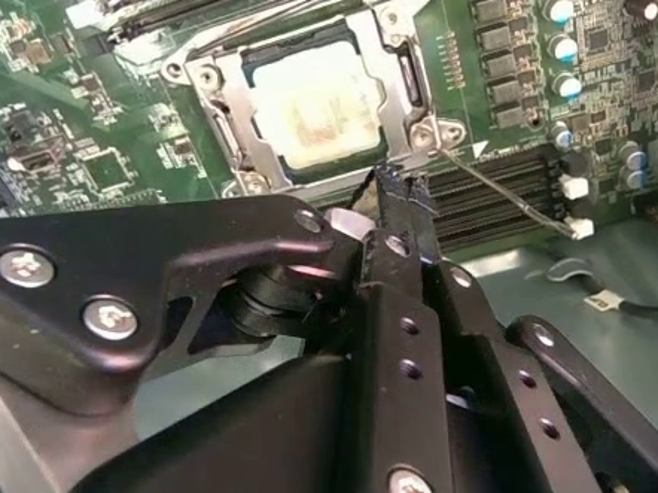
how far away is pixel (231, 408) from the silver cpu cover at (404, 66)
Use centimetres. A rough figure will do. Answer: 17 centimetres
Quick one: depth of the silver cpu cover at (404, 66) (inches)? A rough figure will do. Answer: 8 inches
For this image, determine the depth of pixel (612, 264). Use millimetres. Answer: 238 millimetres
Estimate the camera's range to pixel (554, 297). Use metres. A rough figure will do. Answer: 0.24 metres
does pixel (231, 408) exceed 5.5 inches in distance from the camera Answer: No
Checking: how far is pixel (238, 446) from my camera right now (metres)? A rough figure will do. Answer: 0.07 metres
